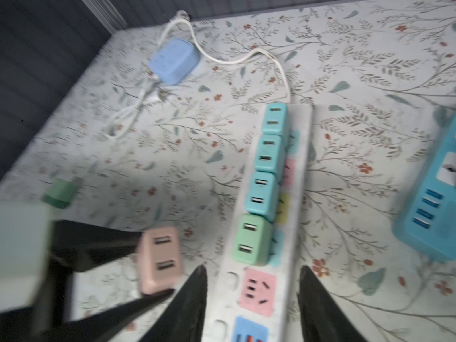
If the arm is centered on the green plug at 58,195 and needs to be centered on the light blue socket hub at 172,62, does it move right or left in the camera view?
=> right
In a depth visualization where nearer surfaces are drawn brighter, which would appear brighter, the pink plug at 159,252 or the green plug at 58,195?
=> the pink plug
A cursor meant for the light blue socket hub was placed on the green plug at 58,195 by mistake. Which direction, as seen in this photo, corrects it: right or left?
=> right
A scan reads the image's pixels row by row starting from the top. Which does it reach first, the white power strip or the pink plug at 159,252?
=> the pink plug
